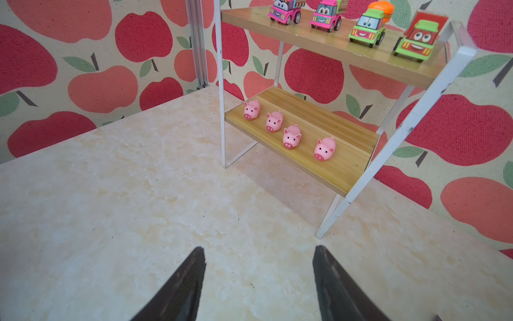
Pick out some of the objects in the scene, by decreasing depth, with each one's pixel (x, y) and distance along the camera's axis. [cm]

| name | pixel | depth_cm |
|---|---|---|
| pink toy pig | [252, 110] | 37.3 |
| pink toy pig | [275, 119] | 35.3 |
| wooden shelf rack | [337, 152] | 34.5 |
| pink toy pig | [291, 137] | 32.3 |
| pink toy pig | [324, 149] | 31.1 |
| green toy truck | [369, 29] | 19.7 |
| green toy truck | [418, 45] | 17.7 |

